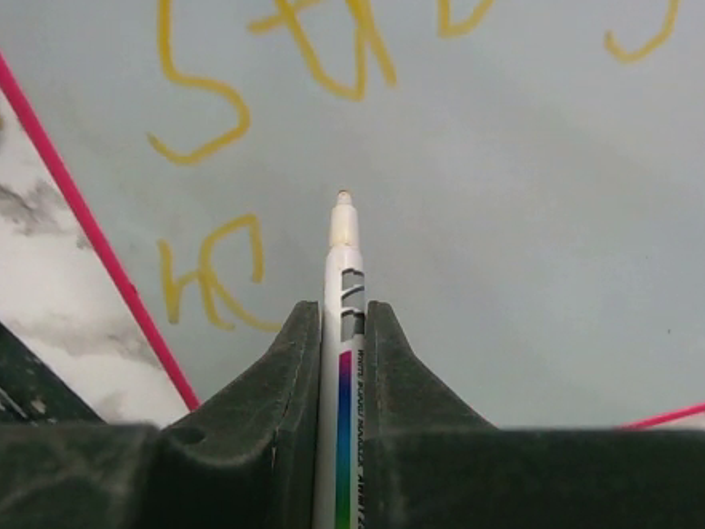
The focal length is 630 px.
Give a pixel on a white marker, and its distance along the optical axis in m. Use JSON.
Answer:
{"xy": [342, 242], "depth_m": 0.165}

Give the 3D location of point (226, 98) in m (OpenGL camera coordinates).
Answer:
(-0.042, 0.056, -0.210)

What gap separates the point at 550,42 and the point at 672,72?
4.9 cm

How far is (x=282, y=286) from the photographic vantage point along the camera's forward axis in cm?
25.1

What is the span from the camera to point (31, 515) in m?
0.03

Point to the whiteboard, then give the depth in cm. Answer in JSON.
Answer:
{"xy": [579, 218], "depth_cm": 24.6}

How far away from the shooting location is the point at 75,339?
414mm

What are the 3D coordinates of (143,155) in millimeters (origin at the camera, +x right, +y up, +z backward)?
(-72, 38, -218)

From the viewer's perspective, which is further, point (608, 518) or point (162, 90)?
point (162, 90)

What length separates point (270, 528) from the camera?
0.07 m

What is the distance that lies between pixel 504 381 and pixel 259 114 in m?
0.16

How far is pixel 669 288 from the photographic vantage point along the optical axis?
0.27 meters

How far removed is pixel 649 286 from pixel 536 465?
0.26 metres

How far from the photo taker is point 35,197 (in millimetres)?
467

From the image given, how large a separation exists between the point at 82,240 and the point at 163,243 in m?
0.24

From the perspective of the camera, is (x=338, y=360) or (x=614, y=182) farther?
(x=614, y=182)

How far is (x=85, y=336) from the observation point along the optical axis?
414 millimetres

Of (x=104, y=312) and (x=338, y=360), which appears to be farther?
(x=104, y=312)

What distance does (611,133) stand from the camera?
0.23 meters
